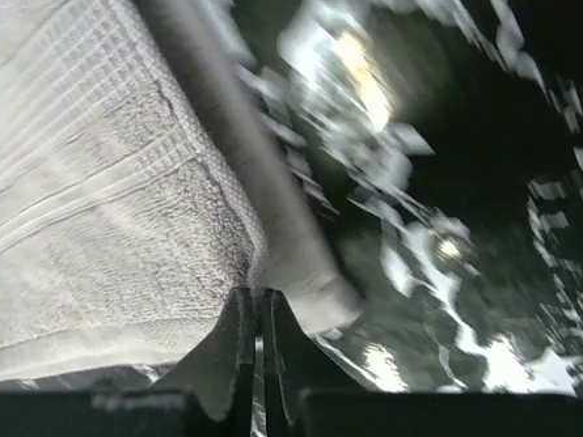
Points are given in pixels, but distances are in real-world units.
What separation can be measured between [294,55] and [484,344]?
0.10 meters

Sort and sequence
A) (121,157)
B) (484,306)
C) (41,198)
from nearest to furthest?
(484,306) < (121,157) < (41,198)

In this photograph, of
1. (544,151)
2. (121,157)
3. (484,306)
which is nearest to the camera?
(544,151)

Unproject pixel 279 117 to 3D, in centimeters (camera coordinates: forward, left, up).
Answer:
(14.3, 0.3, 2.8)

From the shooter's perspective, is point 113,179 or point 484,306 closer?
point 484,306

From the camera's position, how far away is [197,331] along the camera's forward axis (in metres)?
0.19

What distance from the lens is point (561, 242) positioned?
0.12 meters

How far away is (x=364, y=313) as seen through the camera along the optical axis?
0.17 meters

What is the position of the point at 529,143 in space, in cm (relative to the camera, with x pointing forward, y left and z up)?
(11.7, -5.3, 1.7)

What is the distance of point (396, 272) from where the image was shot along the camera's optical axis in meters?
0.15

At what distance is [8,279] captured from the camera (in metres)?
0.23

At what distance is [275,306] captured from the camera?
126mm

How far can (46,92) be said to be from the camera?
0.564ft

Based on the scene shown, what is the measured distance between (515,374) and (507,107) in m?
0.08

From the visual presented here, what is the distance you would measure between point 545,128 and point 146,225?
0.422 ft

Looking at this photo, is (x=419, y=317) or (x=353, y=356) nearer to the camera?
(x=419, y=317)

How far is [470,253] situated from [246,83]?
0.08 m

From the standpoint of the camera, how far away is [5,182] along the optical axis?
20.3 centimetres

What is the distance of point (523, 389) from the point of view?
154 mm

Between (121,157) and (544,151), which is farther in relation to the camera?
(121,157)

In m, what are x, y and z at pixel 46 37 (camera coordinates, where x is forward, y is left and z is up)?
(0.160, 0.078, 0.058)

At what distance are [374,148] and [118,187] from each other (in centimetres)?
9.3

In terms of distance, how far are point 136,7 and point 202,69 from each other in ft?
0.08
